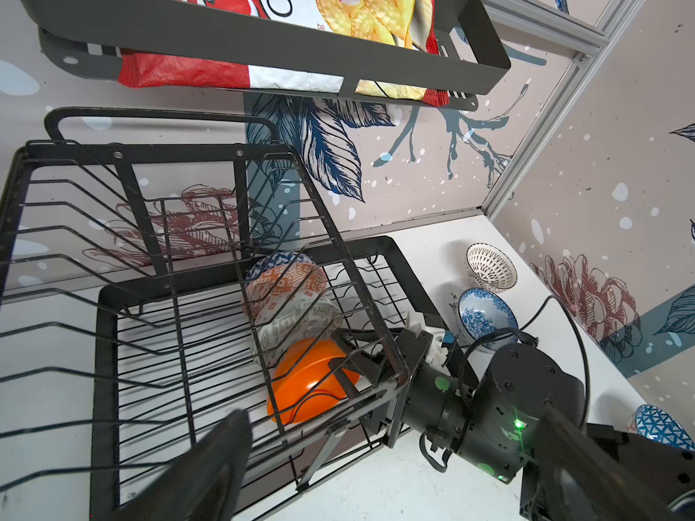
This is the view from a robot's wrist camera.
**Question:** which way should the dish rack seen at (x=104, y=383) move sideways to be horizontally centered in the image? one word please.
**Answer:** right

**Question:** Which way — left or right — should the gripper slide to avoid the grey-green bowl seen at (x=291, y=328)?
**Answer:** right

